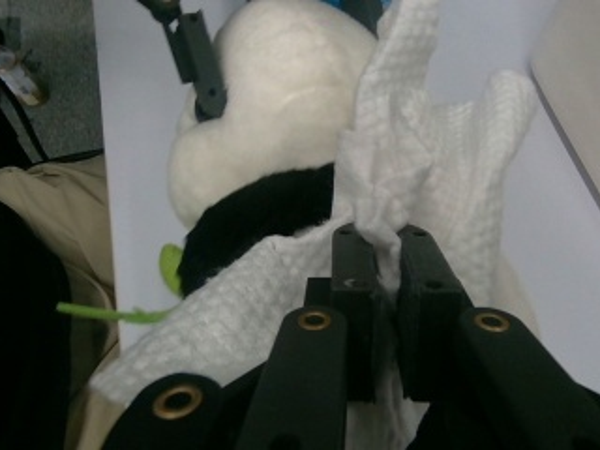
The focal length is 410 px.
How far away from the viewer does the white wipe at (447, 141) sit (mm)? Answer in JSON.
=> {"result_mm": 141}
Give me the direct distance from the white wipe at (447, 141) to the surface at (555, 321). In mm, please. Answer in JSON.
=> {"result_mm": 165}
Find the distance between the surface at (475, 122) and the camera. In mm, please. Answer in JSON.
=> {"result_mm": 144}
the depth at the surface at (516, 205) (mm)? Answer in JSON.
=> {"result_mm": 267}
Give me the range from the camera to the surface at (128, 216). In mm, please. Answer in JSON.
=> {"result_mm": 277}
